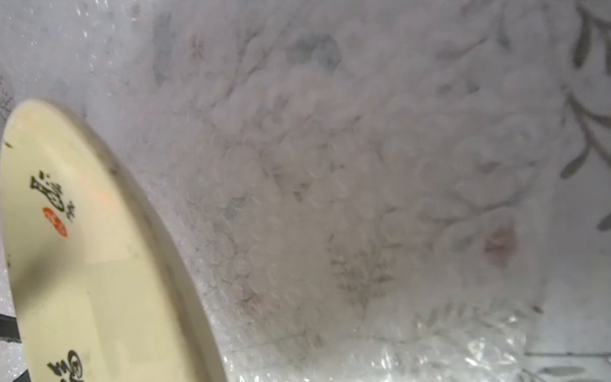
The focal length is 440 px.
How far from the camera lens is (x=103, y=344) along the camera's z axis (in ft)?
0.490

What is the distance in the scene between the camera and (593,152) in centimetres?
11.0

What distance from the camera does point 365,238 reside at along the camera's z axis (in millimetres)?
147

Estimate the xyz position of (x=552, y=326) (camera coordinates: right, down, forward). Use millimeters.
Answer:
(60, 32, 117)

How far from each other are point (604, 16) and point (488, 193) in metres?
0.041

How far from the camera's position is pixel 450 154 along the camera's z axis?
0.129 m

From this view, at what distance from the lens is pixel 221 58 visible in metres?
0.180

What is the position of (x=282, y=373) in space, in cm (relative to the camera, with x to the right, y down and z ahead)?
(-1.0, 7.1, 17.8)

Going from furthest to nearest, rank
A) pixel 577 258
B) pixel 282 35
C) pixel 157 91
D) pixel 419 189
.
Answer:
pixel 157 91
pixel 282 35
pixel 419 189
pixel 577 258

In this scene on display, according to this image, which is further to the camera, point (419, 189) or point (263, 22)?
point (263, 22)

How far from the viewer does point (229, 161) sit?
0.603 ft

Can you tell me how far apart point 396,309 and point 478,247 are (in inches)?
1.26

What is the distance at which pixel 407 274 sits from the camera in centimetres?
14.0

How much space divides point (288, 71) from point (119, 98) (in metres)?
0.119

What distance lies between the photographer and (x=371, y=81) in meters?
0.141

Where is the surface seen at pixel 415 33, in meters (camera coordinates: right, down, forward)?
(0.029, -0.039, 0.132)

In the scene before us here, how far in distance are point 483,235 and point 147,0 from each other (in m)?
0.173

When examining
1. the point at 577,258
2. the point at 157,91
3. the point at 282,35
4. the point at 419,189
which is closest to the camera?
the point at 577,258

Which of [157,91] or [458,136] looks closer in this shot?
[458,136]

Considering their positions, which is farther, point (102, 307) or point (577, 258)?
point (102, 307)

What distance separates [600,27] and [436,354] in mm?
86

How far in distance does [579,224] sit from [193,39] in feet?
0.495

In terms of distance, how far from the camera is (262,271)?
0.584 ft
